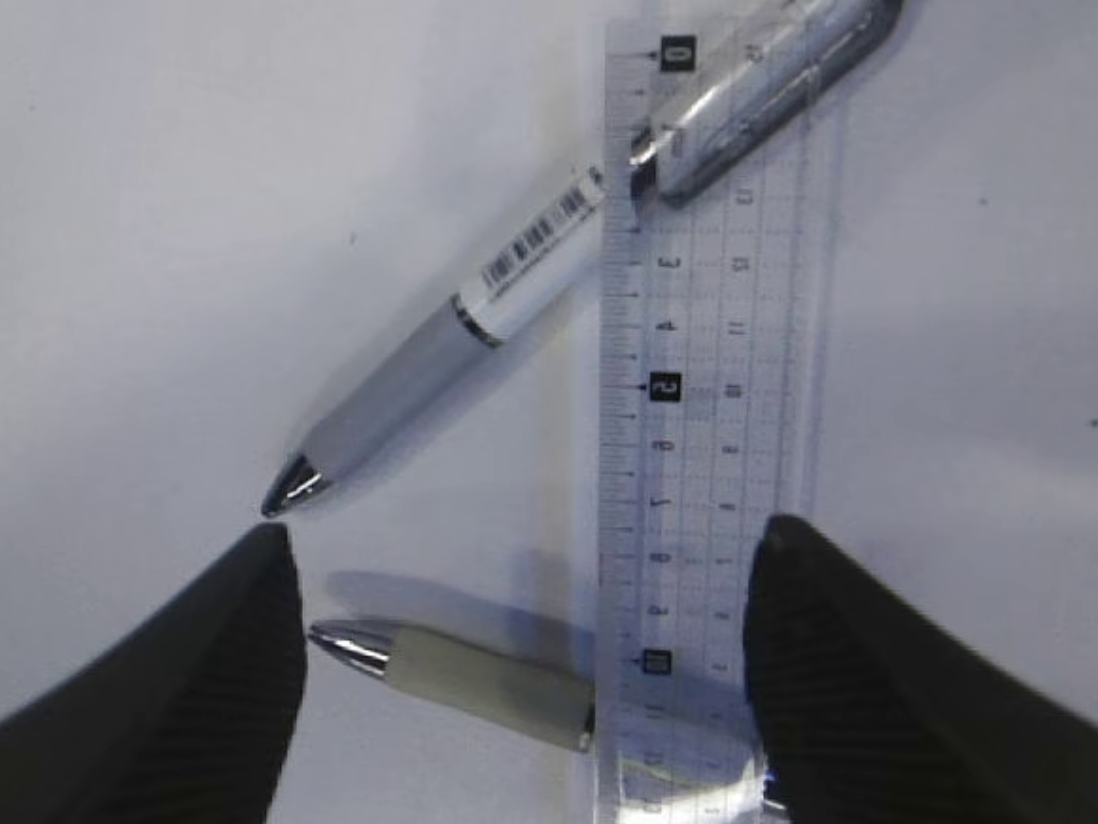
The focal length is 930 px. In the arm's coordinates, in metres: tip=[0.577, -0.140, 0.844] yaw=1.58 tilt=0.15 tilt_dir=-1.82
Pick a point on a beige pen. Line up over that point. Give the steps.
Beige pen: pixel (486, 679)
Spot straight below the gripper: (550, 397)
Offset right in the picture ≈ -0.010 m
Offset up in the picture ≈ -0.053 m
Picture right, in the arm's axes = (cos(yaw), sin(yaw)) = (cos(1.58), sin(1.58)) = (-0.009, 1.000)
Picture up, in the arm's axes = (-sin(yaw), cos(yaw)) = (-1.000, -0.009)
Move = offset right × picture right + offset up × picture up = -0.010 × (-0.009, 1.000) + (-0.053) × (-1.000, -0.009) = (0.053, -0.010) m
New position = tip + move = (0.577, -0.140) + (0.053, -0.010) = (0.630, -0.150) m
Length of the move = √(0.053² + (-0.010)²) = 0.054 m
Lined up already (within 0.02 m)? 0.054 ≥ 0.02, so no
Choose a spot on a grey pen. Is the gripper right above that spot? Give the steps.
Grey pen: pixel (448, 343)
Spot straight below the gripper: (550, 397)
Offset right in the picture ≈ -0.017 m
Offset up in the picture ≈ 0.013 m
Picture right, in the arm's axes = (cos(yaw), sin(yaw)) = (cos(1.58), sin(1.58)) = (-0.009, 1.000)
Picture up, in the arm's axes = (-sin(yaw), cos(yaw)) = (-1.000, -0.009)
Move = offset right × picture right + offset up × picture up = -0.017 × (-0.009, 1.000) + 0.013 × (-1.000, -0.009) = (-0.013, -0.017) m
New position = tip + move = (0.577, -0.140) + (-0.013, -0.017) = (0.564, -0.157) m
Length of the move = √((-0.013)² + (-0.017)²) = 0.021 m
Lined up (within 0.02 m)? 0.021 ≥ 0.02, so no
